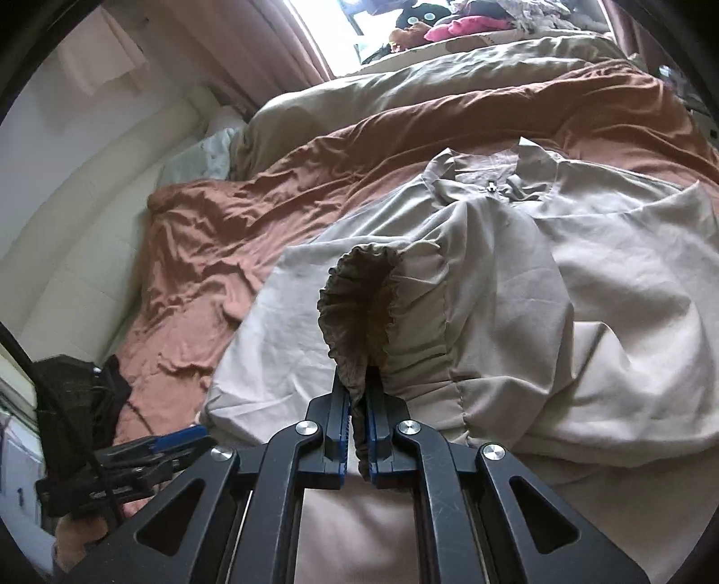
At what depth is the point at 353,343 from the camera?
0.104 metres

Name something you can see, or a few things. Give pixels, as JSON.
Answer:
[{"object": "sleeve", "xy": [485, 288]}]

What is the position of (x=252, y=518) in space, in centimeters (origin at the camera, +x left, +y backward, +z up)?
(2.1, -4.2, -4.4)

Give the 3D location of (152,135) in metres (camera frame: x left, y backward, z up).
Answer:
(0.998, -0.950, 0.819)

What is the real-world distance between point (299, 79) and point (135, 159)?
2.824 ft

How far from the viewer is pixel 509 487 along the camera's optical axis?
49 mm

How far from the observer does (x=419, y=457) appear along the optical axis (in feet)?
0.212

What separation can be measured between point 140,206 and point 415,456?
4.403 feet

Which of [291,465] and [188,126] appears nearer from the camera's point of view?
[291,465]

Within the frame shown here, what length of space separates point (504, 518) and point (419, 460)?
0.028 m

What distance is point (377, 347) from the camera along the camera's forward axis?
0.111m

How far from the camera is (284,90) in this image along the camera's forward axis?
1.091 meters

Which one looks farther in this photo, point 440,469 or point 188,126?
point 188,126

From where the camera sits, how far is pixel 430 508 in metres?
0.047

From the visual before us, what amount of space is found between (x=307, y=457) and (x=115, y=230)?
1.262 meters

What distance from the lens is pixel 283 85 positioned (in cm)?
106.9

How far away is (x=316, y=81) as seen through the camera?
3.386 ft
